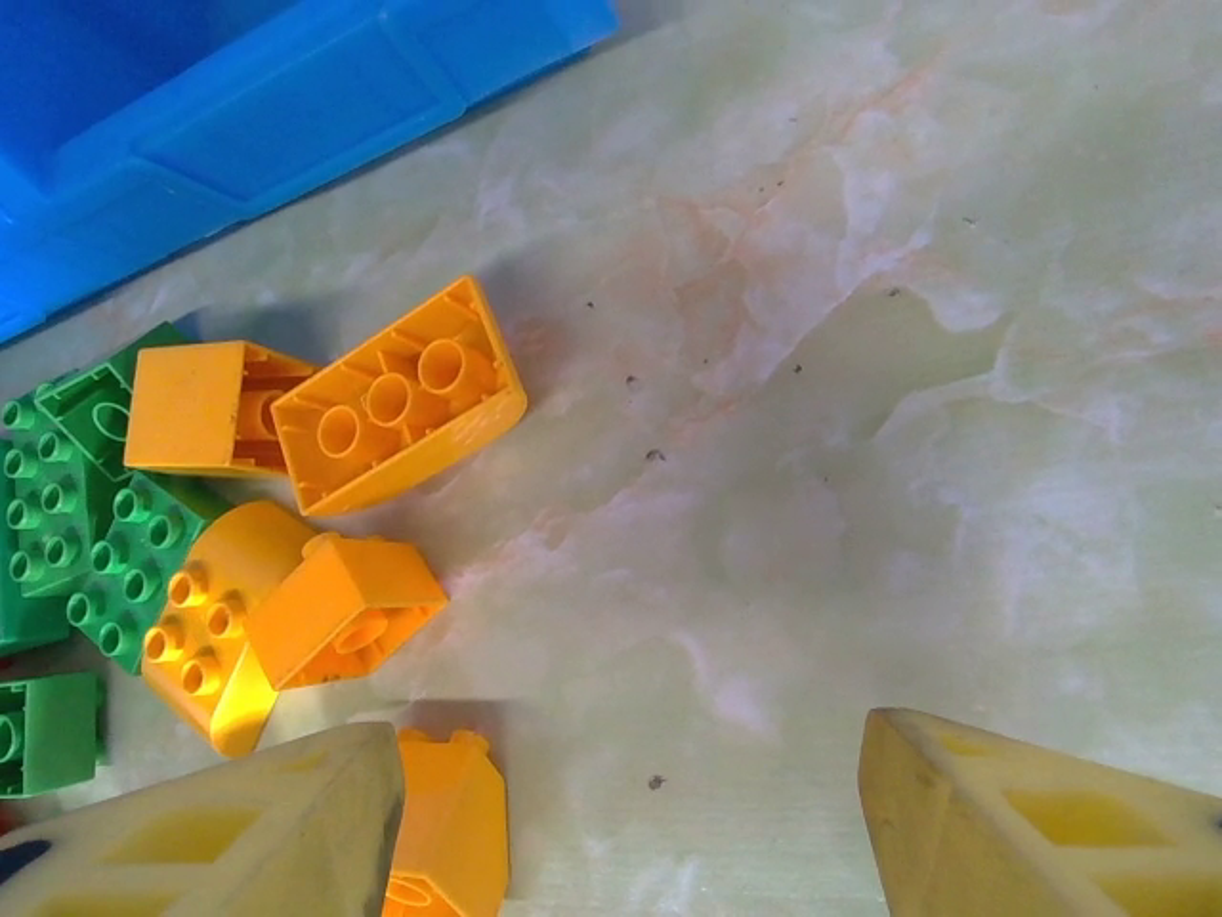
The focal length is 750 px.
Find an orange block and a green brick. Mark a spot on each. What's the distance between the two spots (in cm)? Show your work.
Orange block: at (354, 602), depth ~ 15.9 cm
Green brick: at (48, 715), depth ~ 20.8 cm
Difference in the image plane ~ 11.2 cm
Depth difference = 20.8 - 15.9 = 4.9 cm
Distance = sqrt(difference in the image plane**2 + depth difference**2) = sqrt(11.2**2 + 4.9**2) = 12.2 cm
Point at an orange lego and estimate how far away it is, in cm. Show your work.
Position in the image: (426, 392)
Edge pixels: (357, 349), (438, 470)
Size in pixels = sqrt((438 - 357)**2 + (470 - 349)**2) = 146 px
Physical size ~ 3.5 cm
Depth = focal length * physical size / size in pixels = 750 * 3.5 / 146 = 18.0 cm
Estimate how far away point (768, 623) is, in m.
0.157
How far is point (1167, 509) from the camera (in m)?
0.134
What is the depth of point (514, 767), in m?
0.174
